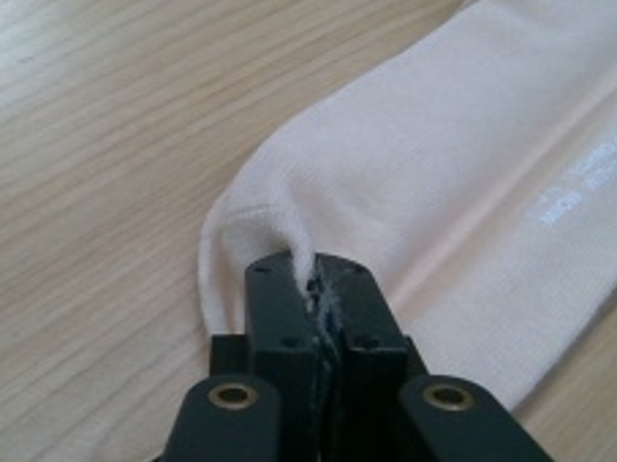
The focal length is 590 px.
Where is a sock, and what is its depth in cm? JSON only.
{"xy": [496, 169], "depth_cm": 12.9}
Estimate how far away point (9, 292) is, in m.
0.12
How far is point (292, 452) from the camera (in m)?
0.08
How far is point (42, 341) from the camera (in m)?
0.11
